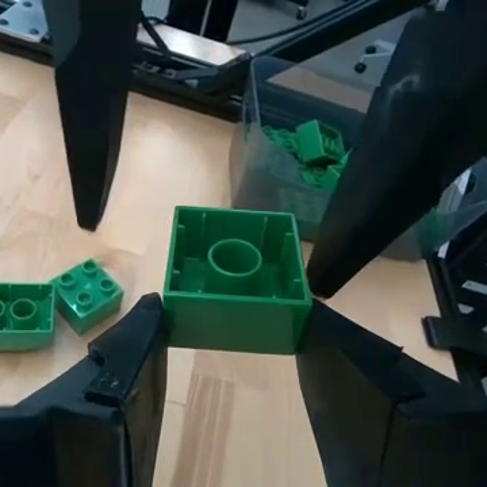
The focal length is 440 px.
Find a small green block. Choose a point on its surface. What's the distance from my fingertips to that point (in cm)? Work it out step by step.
Where the fingertips would meet: at (229, 324), depth ≈ 11.0 cm
Small green block: at (87, 288), depth ≈ 25.6 cm
Forward = object depth − fingertip depth = 25.6 − 11.0 = 14.6 cm
Right of the fingertips ≈ -6.9 cm
Down from the fingertips ≈ 0.5 cm
Distance = √(forward² + right² + down²) = √(14.6² + (-6.9)² + 0.5²) = 16.2 cm
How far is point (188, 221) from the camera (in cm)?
11.5
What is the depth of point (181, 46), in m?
0.527
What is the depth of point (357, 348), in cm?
7.6
